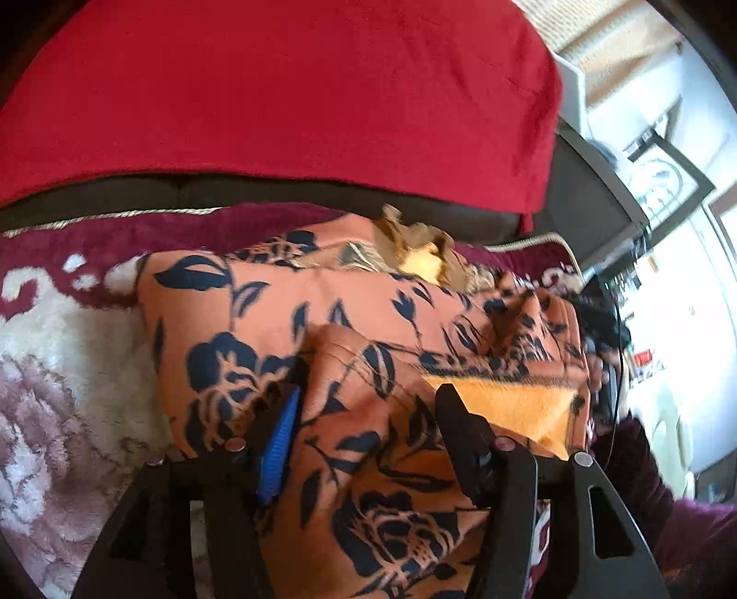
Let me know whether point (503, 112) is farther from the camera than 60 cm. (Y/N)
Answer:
N
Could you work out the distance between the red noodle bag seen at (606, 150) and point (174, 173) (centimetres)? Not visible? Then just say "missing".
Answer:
missing
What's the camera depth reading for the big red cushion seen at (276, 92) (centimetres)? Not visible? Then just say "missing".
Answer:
~20.3 cm
